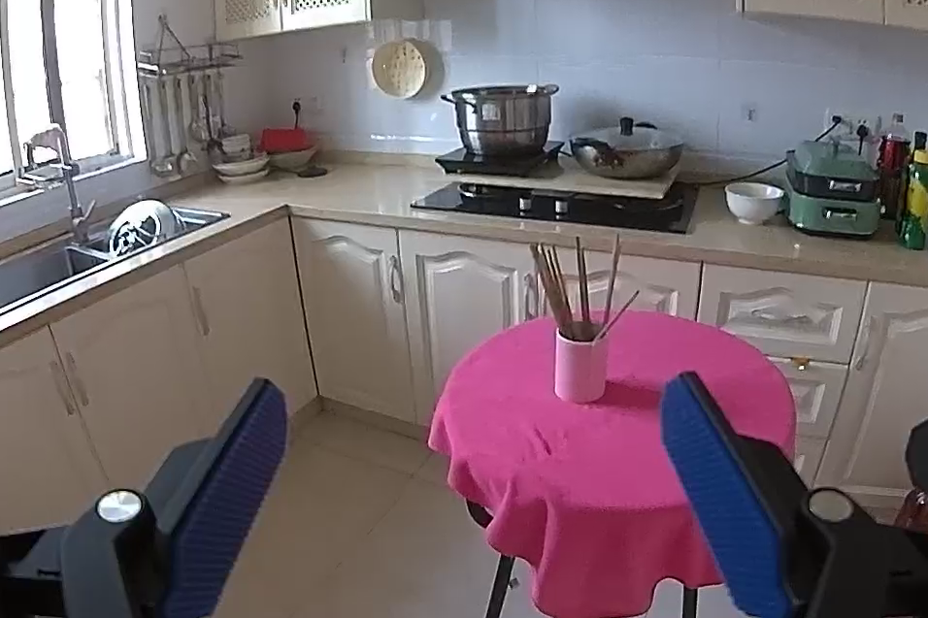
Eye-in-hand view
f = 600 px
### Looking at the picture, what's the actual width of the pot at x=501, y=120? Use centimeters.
Looks like 26.7 cm.

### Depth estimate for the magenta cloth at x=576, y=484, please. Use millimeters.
Close to 711 mm.

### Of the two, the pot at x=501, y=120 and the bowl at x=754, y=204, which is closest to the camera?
The bowl is closest.

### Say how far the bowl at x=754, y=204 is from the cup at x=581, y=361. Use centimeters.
They're about 76.1 cm apart.

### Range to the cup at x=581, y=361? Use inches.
Somewhere near 34.2 in.

